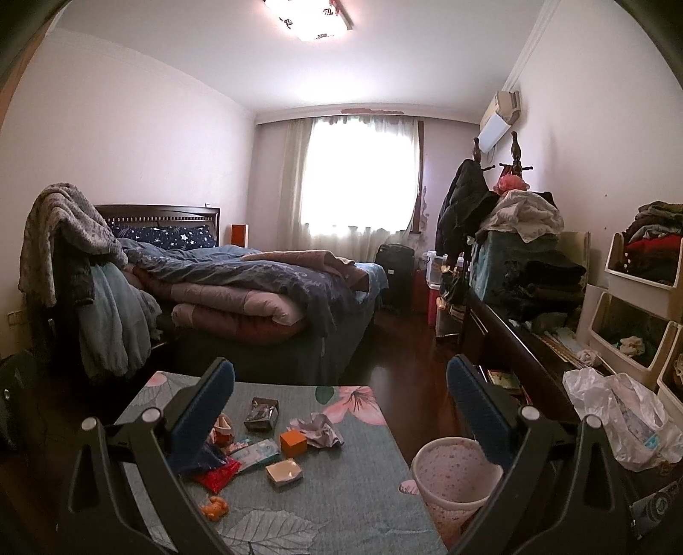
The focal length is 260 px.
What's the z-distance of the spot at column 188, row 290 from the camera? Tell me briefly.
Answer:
Around 87 cm.
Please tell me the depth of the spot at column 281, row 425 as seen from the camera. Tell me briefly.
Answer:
Estimated at 46 cm.
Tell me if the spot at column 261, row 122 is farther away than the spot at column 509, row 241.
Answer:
yep
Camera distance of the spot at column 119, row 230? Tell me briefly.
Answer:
The camera is 157 cm from the spot at column 119, row 230.
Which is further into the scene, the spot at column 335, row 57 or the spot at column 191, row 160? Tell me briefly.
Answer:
That's the spot at column 191, row 160.
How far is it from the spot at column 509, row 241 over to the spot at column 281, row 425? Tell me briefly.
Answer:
My estimate is 109 cm.
